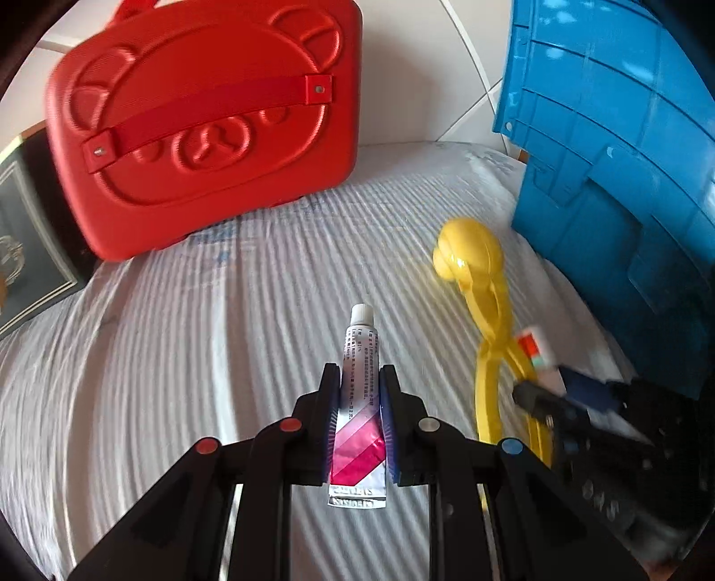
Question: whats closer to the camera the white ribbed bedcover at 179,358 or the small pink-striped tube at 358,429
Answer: the small pink-striped tube

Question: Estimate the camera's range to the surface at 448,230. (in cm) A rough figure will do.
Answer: approximately 19 cm

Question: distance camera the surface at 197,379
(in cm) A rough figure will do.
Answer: approximately 14 cm

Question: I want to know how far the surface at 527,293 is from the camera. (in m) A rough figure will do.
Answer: approximately 0.21 m

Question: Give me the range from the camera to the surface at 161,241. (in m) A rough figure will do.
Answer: approximately 0.19 m

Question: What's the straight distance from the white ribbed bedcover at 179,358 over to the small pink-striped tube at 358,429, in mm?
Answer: approximately 130 mm

